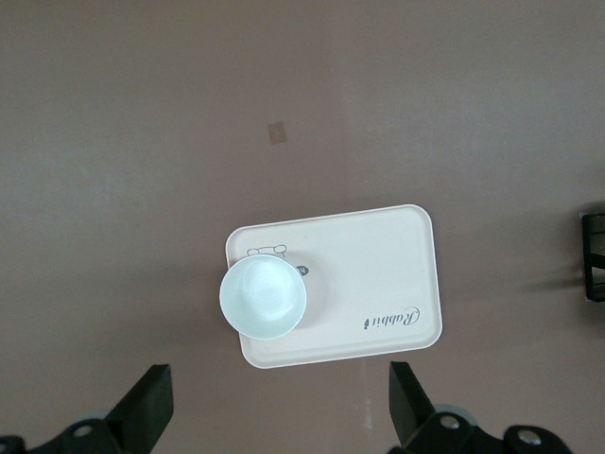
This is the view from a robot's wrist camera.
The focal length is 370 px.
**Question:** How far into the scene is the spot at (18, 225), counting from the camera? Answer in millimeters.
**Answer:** Estimated at 552 millimeters.

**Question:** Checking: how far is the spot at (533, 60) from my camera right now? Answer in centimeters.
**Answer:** That's 51.6 centimeters.

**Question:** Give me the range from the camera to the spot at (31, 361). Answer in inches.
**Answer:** Maybe 22.5 inches.

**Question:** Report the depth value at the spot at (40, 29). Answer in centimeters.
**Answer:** Estimated at 52.3 centimeters.

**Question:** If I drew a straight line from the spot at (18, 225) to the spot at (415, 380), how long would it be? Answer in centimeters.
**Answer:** I get 63.8 centimeters.

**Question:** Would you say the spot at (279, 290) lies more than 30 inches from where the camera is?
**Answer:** No

